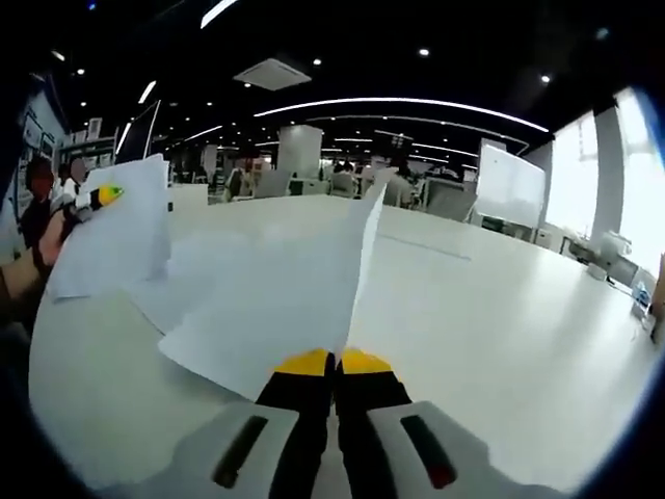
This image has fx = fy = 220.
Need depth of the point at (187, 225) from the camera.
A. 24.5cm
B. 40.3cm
B
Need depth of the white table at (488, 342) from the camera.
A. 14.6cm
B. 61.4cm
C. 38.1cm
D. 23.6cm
A
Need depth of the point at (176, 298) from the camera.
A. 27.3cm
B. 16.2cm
B
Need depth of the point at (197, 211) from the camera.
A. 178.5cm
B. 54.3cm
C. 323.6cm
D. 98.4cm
B
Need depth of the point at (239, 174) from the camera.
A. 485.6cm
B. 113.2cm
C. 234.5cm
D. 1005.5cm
C
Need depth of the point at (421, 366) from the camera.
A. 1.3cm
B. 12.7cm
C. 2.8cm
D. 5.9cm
B
